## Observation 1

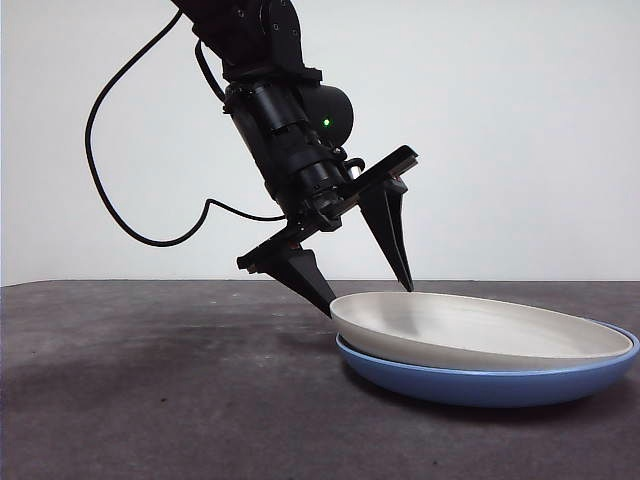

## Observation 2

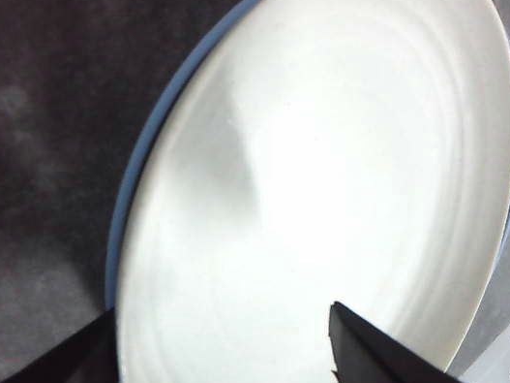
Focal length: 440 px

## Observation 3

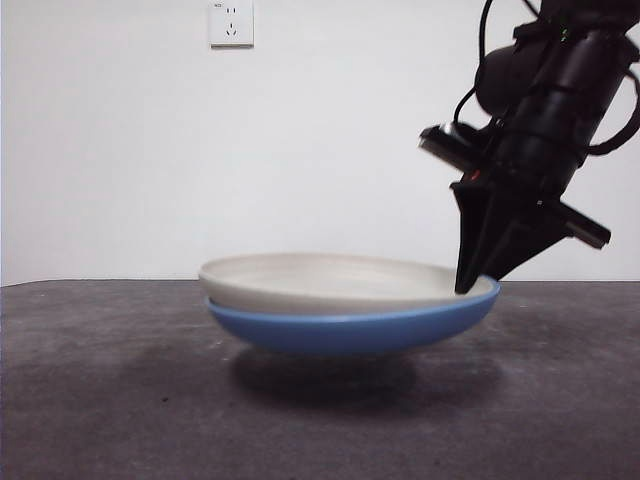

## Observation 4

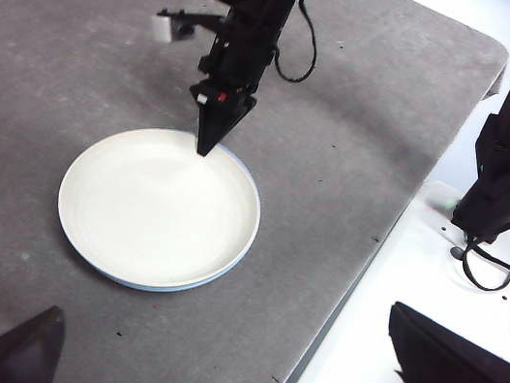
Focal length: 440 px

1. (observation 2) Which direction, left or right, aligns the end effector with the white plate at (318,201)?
Right.
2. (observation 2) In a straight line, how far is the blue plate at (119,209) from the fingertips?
I'd put it at 5.0 cm.
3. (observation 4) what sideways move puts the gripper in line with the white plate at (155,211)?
8.7 cm to the left, more or less.
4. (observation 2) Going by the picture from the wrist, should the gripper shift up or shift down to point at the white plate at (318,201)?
Go up to aim at the white plate at (318,201).
